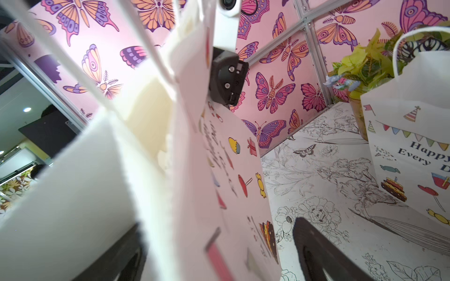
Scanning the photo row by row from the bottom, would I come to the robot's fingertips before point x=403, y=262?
no

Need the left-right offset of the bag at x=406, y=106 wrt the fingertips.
0.289 m to the right

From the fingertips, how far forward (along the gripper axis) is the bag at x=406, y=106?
0.181 m

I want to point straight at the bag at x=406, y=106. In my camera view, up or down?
up

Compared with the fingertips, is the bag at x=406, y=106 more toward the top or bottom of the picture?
top

